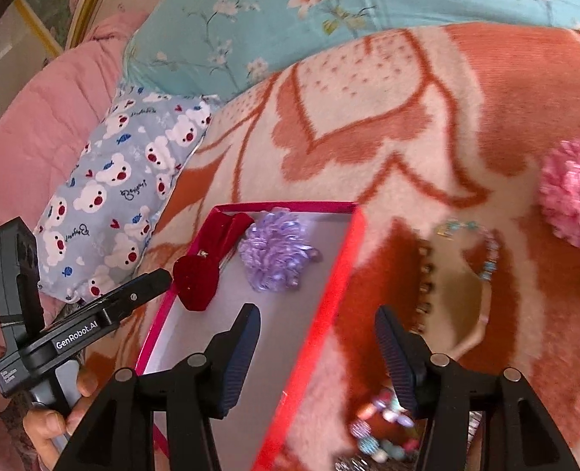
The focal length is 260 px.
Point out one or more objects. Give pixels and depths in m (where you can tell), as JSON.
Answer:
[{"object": "orange-and-cream blanket", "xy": [459, 128], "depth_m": 0.219}, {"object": "pink pom-pom", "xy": [578, 192]}, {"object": "bear-print pillow", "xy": [114, 192], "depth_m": 0.415}, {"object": "beaded bracelet", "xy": [384, 431]}, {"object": "red-rimmed box", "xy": [331, 282], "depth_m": 0.184}]

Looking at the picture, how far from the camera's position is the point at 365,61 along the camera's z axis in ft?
0.98

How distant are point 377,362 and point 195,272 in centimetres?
22.2

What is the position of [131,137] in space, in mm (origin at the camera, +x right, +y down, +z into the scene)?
(-329, -199, 442)

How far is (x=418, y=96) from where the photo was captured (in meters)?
0.26

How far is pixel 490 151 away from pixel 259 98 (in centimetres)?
38.5

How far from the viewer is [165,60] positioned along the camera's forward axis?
0.46 metres

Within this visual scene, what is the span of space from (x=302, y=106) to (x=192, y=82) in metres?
0.32

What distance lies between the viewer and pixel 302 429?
0.16 metres

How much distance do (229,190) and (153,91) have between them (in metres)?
0.38

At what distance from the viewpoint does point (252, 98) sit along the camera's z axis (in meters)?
0.44

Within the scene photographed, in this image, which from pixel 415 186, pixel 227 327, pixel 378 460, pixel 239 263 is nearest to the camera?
pixel 378 460

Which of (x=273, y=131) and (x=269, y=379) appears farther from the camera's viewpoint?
(x=273, y=131)

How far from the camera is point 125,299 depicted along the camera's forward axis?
15.3 centimetres

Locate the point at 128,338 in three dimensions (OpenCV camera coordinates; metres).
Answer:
(-0.275, 0.167, 0.355)

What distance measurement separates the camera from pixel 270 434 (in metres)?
0.14

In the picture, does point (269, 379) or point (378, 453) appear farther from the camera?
point (269, 379)

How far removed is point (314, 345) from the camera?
0.17 metres
